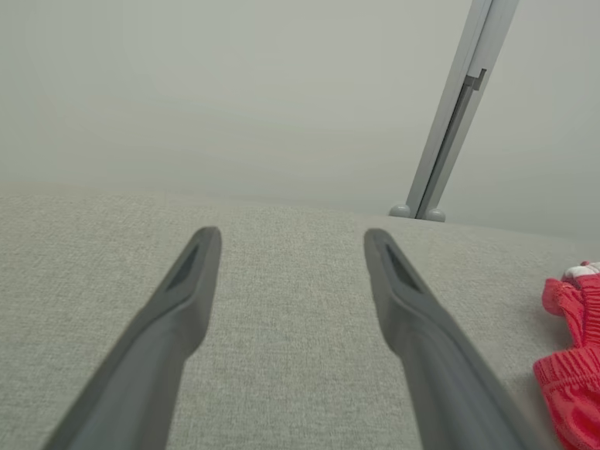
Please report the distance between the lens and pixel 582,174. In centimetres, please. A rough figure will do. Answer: Approximately 69 cm
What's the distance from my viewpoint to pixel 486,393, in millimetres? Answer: Approximately 62 mm
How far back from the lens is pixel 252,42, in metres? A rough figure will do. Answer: Approximately 0.57 m
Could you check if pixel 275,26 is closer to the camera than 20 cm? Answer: No
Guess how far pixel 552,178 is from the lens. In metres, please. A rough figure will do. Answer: Approximately 0.69 m
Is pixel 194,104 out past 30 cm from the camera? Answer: Yes
